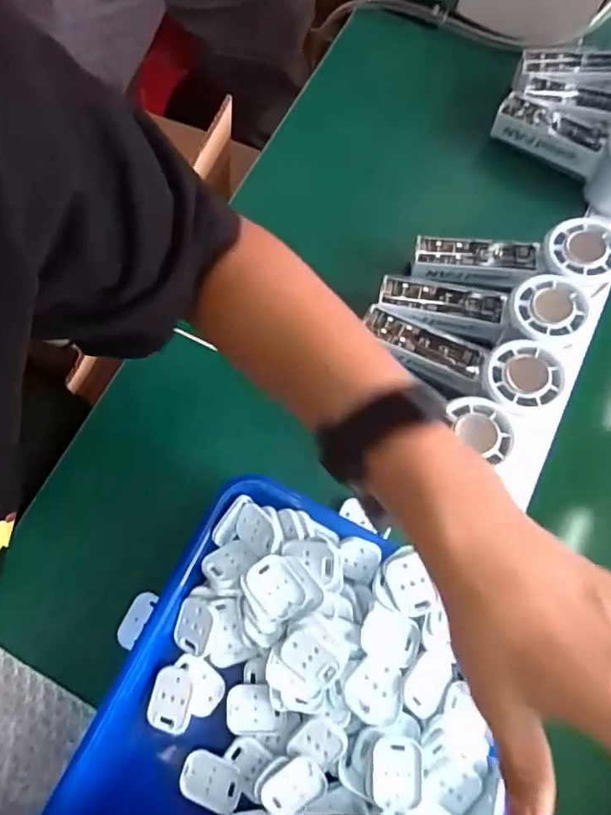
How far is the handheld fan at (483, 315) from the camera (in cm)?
42.1
